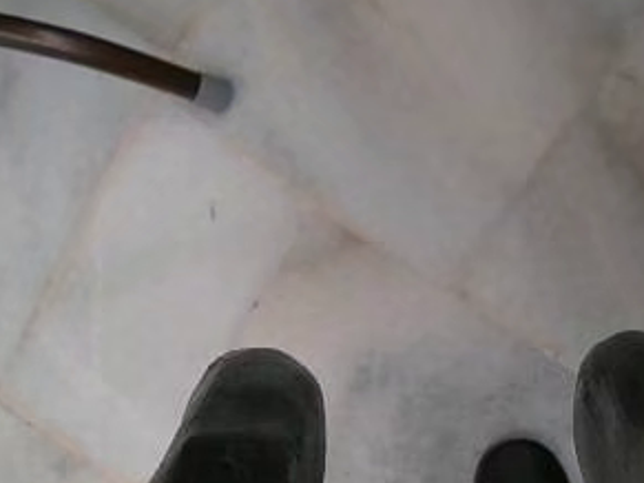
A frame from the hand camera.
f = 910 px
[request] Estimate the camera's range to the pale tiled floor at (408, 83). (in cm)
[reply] 68.0 cm, roughly.
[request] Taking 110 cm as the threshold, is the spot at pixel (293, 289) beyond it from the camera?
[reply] no
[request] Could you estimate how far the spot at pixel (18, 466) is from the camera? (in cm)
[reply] Looks like 68.6 cm.
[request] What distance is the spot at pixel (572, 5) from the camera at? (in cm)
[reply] The depth is 67.4 cm.
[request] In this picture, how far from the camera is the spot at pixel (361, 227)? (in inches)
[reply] Close to 26.3 in.
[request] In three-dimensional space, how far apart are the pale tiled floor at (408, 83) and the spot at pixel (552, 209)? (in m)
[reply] Close to 0.140 m.
